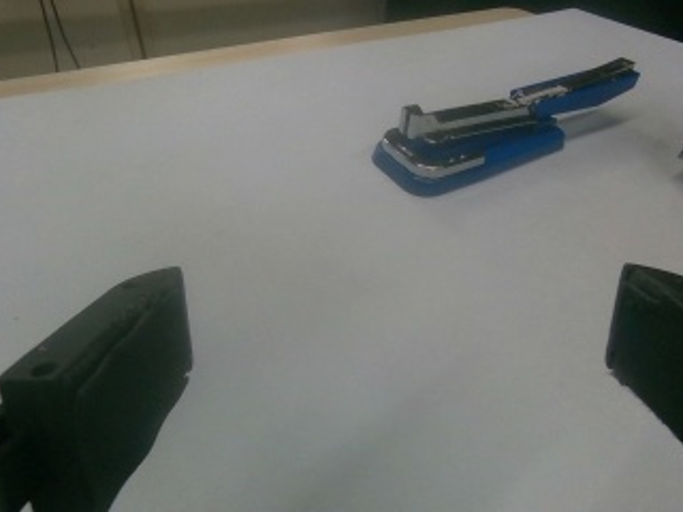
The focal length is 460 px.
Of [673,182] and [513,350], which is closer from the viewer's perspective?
[513,350]

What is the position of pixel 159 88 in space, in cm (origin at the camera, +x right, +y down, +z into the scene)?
(-14.1, -12.9, 36.0)

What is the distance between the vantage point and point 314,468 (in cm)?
15.3

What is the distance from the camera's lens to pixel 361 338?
19.2cm

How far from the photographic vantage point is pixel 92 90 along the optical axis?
34.9cm

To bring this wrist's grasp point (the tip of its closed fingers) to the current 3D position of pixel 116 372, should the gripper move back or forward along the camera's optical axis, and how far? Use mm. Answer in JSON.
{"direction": "back", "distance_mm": 44}

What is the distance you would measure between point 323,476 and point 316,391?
3.1 cm

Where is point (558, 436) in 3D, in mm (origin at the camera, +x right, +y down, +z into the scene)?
(78, 65, 163)

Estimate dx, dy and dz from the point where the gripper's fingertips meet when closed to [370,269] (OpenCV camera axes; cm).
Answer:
(0.2, -0.1, 10.9)

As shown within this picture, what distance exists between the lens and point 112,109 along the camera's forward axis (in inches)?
12.97

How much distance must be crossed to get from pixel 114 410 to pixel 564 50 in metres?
0.531

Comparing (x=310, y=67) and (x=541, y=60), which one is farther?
(x=541, y=60)

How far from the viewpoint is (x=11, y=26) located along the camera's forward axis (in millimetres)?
1137

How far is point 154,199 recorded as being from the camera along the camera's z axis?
25.7cm

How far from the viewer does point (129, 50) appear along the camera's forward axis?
4.399 ft

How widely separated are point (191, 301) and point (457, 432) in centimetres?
12.2

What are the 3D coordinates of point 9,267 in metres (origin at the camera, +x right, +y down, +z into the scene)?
(-0.152, 0.005, 0.214)

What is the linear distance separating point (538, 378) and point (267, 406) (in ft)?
0.347

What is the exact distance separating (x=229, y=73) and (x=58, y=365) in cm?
36.7

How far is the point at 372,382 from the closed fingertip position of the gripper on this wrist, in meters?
0.076

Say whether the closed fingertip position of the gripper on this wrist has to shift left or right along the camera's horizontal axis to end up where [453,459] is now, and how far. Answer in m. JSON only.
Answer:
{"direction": "right", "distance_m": 0.026}

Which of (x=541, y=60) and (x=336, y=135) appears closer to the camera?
(x=336, y=135)

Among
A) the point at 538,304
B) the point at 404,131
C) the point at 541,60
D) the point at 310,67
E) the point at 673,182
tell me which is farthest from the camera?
the point at 541,60

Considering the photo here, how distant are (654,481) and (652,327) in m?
0.114

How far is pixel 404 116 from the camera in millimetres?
266

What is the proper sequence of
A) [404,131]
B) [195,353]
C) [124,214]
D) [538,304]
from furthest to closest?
[404,131] > [124,214] > [538,304] > [195,353]

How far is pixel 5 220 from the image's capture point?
0.239 m
